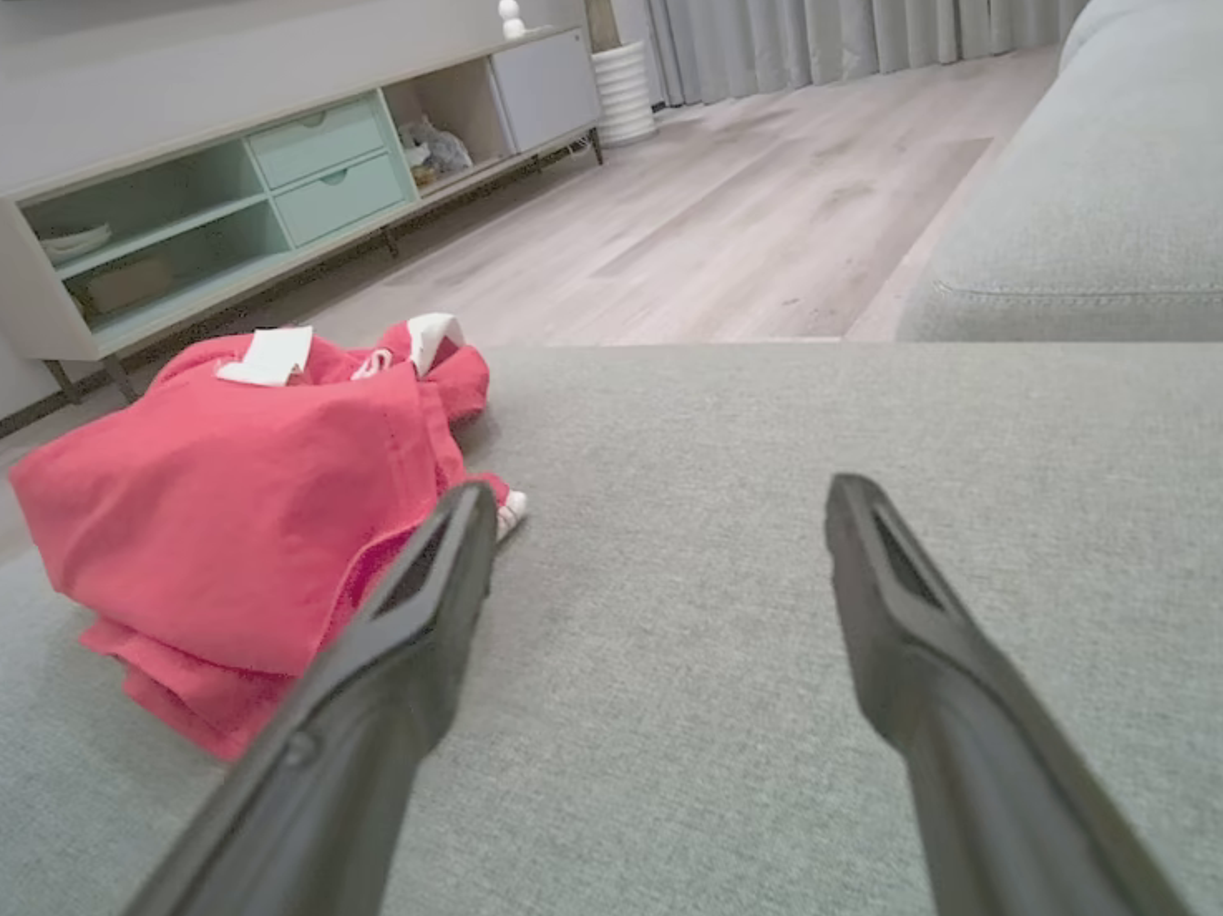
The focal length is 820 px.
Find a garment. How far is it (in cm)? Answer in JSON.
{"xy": [251, 505], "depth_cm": 25.6}
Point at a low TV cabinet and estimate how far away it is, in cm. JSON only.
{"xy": [251, 208], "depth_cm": 204.6}
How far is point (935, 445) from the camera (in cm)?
29.7
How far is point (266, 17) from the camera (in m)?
2.254
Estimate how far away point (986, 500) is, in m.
0.259
